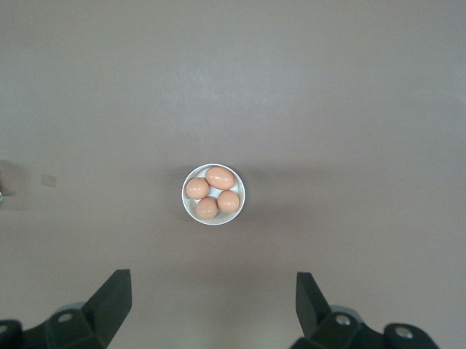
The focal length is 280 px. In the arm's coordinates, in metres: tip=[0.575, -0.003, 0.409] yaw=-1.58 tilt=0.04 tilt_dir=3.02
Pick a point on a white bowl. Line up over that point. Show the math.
White bowl: at (222, 217)
Spot straight below the gripper: (228, 177)
Error right in the picture: about -0.012 m
Error up in the picture: about -0.081 m
Picture right, in the arm's axes = (cos(yaw), sin(yaw)) = (cos(-1.58), sin(-1.58)) = (-0.009, -1.000)
Picture up, in the arm's axes = (-sin(yaw), cos(yaw)) = (1.000, -0.009)
Move = error right * picture right + error up * picture up = -0.012 * (-0.009, -1.000) + (-0.081) * (1.000, -0.009) = (-0.081, 0.013) m
Target = tip + move = (0.575, -0.003) + (-0.081, 0.013) = (0.494, 0.010) m
Distance to move = sqrt((-0.081)^2 + 0.013^2) = 0.082 m
Lined up to begin with (within 0.02 m)? 0.082 >= 0.02, so no
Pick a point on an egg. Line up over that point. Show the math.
Egg: at (219, 177)
Spot straight below the gripper: (228, 177)
Error right in the picture: about -0.016 m
Error up in the picture: about 0.001 m
Picture right, in the arm's axes = (cos(yaw), sin(yaw)) = (cos(-1.58), sin(-1.58)) = (-0.009, -1.000)
Picture up, in the arm's axes = (-sin(yaw), cos(yaw)) = (1.000, -0.009)
Move = error right * picture right + error up * picture up = -0.016 * (-0.009, -1.000) + 0.001 * (1.000, -0.009) = (0.001, 0.016) m
Target = tip + move = (0.575, -0.003) + (0.001, 0.016) = (0.576, 0.013) m
Distance to move = sqrt(0.001^2 + 0.016^2) = 0.016 m
Lined up to begin with (within 0.02 m)? 0.016 < 0.02, so yes
